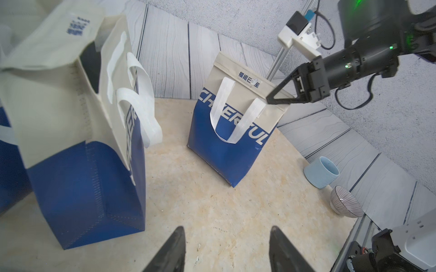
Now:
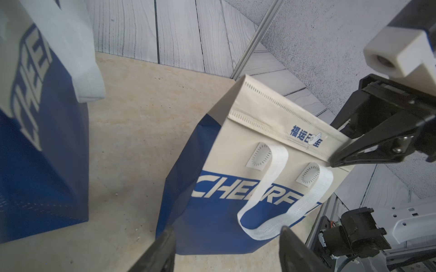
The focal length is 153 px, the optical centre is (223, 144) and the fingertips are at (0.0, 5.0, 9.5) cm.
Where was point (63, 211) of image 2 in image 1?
[132, 222]
